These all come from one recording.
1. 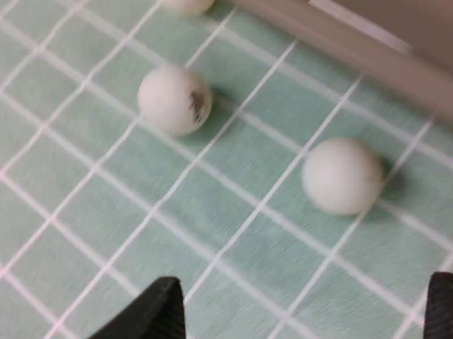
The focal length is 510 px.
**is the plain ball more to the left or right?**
Right.

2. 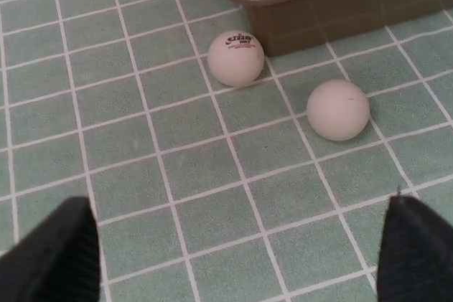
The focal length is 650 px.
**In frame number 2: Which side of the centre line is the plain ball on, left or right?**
Right.

